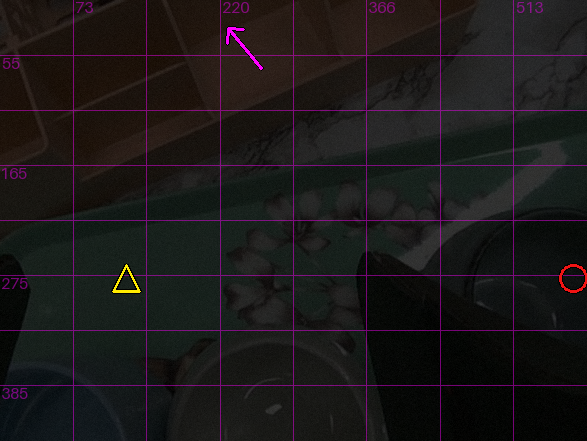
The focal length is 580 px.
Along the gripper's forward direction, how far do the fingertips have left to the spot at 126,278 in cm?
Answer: About 9.7 cm, forward only.
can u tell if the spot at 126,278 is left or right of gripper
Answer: I'd say left.
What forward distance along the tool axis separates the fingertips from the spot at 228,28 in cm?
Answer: 21.9 cm more.
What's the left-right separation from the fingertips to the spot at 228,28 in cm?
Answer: 1.5 cm to the right.
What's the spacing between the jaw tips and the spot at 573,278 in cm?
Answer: 21.2 cm from the fingertips.
